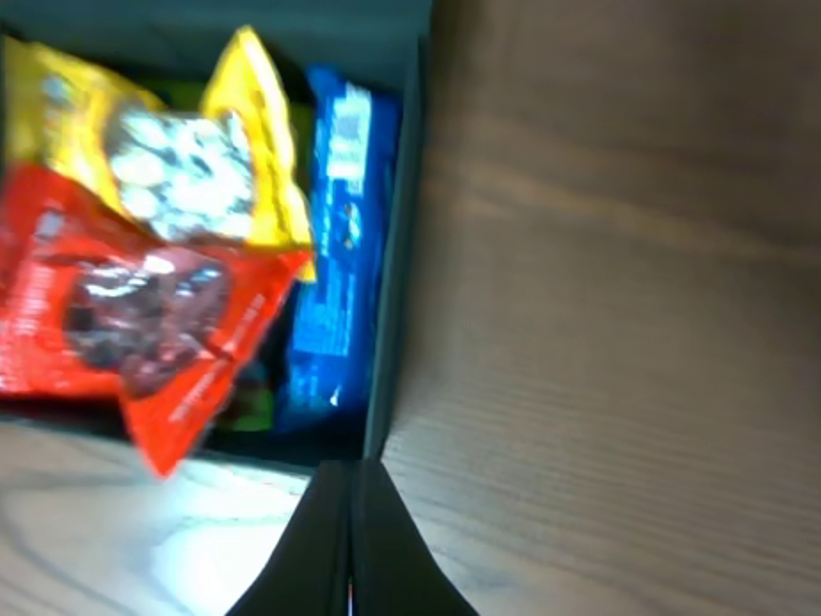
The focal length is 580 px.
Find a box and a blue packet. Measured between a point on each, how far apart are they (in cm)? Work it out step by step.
Box: pixel (143, 23), depth ≈ 25.1 cm
Blue packet: pixel (329, 373), depth ≈ 26.5 cm
Difference across the image ≈ 17.5 cm
Depth difference = 26.5 - 25.1 = 1.4 cm
Straight-line distance = √(difference across the image² + depth difference²) = √(17.5² + 1.4²) = 17.6 cm
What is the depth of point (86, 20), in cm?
25.4
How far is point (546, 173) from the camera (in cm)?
29.7
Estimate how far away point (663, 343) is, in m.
0.28
